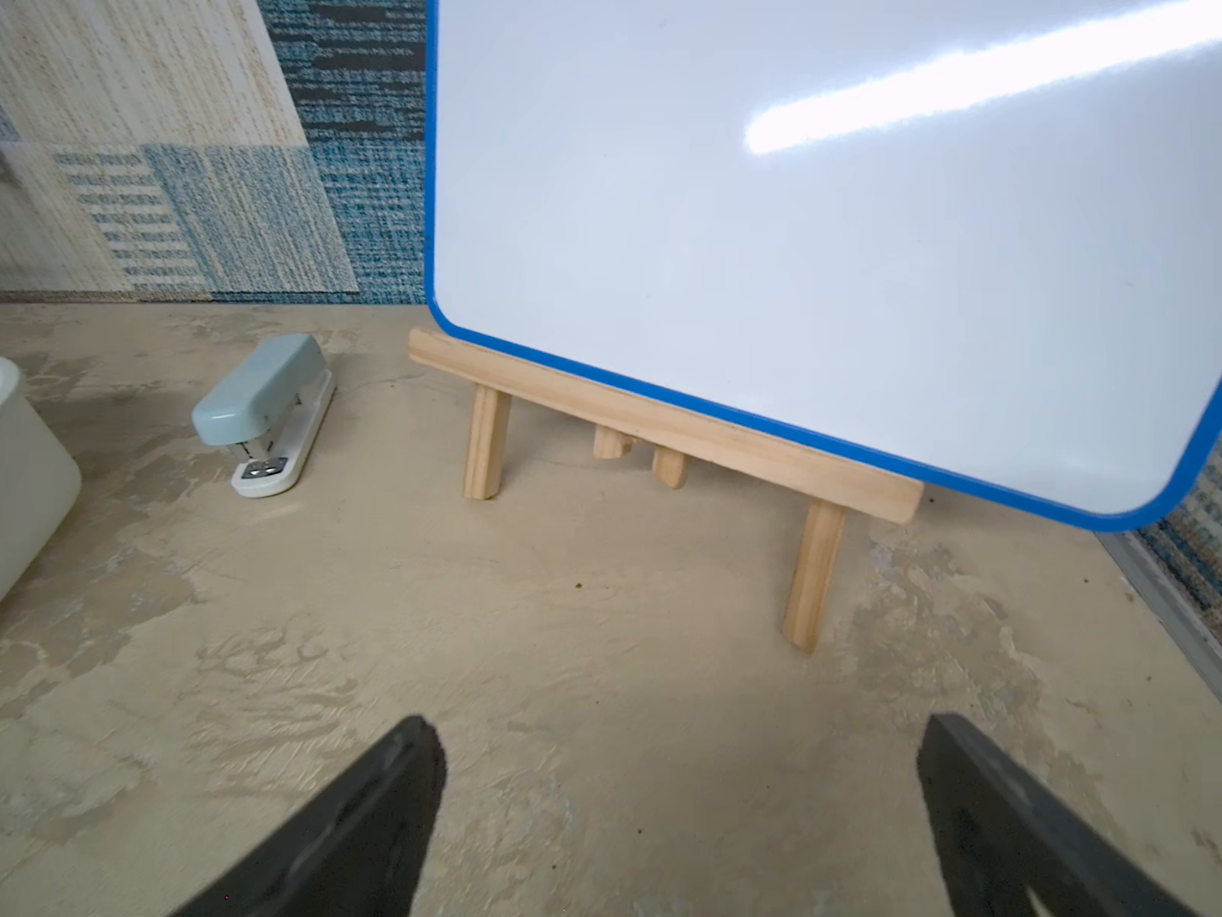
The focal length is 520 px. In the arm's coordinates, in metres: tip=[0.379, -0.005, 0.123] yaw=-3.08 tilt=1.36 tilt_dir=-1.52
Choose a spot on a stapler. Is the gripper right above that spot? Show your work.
Stapler: at (258, 415)
Spot straight below the gripper: (674, 913)
Error right in the image ~ -0.216 m
Error up in the image ~ 0.173 m
Image right, in the arm's axes = (cos(yaw), sin(yaw)) = (cos(-3.08), sin(-3.08)) = (-0.998, -0.062)
Image up, in the arm's axes = (-sin(yaw), cos(yaw)) = (0.062, -0.998)
Move = error right * image right + error up * image up = -0.216 * (-0.998, -0.062) + 0.173 * (0.062, -0.998) = (0.226, -0.159) m
Goal = tip + move = (0.379, -0.005) + (0.226, -0.159) = (0.605, -0.164) m
Distance to move = sqrt(0.226**2 + (-0.159)**2) = 0.276 m
Lined up (within 0.02 m)? 0.276 >= 0.02, so no
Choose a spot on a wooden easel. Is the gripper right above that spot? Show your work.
Wooden easel: at (844, 485)
Spot straight below the gripper: (674, 913)
Error right in the image ~ 0.056 m
Error up in the image ~ 0.089 m
Image right, in the arm's axes = (cos(yaw), sin(yaw)) = (cos(-3.08), sin(-3.08)) = (-0.998, -0.062)
Image up, in the arm's axes = (-sin(yaw), cos(yaw)) = (0.062, -0.998)
Move = error right * image right + error up * image up = 0.056 * (-0.998, -0.062) + 0.089 * (0.062, -0.998) = (-0.050, -0.092) m
Goal = tip + move = (0.379, -0.005) + (-0.050, -0.092) = (0.329, -0.097) m
Distance to move = sqrt((-0.050)**2 + (-0.092)**2) = 0.105 m
Lined up (within 0.02 m)? 0.105 >= 0.02, so no
